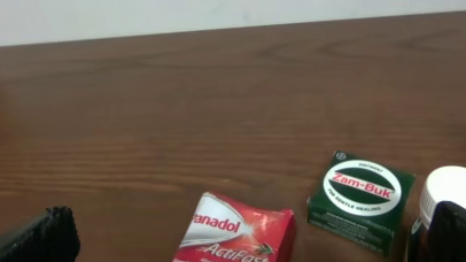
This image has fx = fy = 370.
### Give the fingertip-relative position of the red Panadol packet at 232,256, gripper frame. No need to be exact. Answer in a sentence.
Measured from the fingertips in the gripper frame, the red Panadol packet at 232,256 lies 5 mm left, 120 mm down and 90 mm forward.

### How distant is the white cap at 456,184 from the gripper fingertips? No need to be exact. Answer in a sentence.
The gap between the jaw tips and the white cap at 456,184 is about 122 mm.

### What direction, left or right, puts the gripper in line with the green Zam-Buk box at 357,203? Answer in a sentence.
The green Zam-Buk box at 357,203 lies to the gripper's right.

